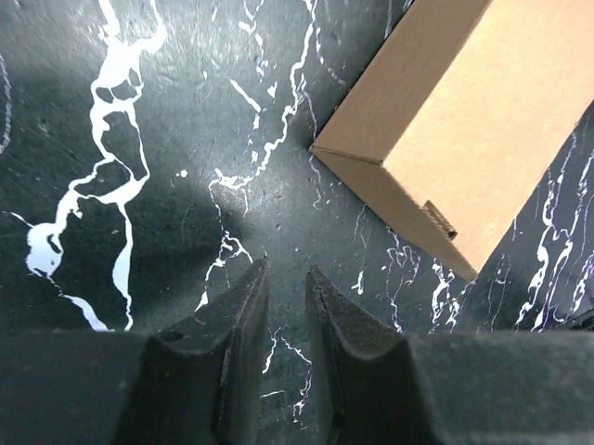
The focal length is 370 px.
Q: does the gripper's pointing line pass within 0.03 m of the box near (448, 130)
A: no
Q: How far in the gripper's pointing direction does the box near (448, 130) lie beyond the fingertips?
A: For the fingertips to be even with the box near (448, 130), the arm must advance 3.8 cm.
